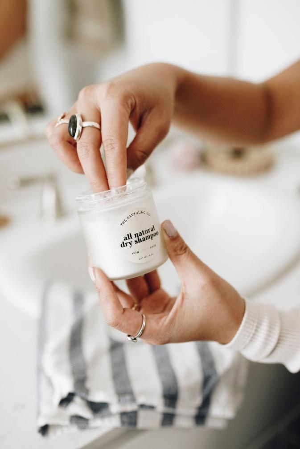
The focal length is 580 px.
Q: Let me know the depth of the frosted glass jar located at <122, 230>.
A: 499 millimetres
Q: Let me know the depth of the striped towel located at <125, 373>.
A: 604 millimetres
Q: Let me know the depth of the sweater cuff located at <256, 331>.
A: 551 millimetres
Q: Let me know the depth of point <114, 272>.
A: 513 millimetres
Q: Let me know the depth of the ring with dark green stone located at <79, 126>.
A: 518 millimetres
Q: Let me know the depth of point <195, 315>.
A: 531 millimetres
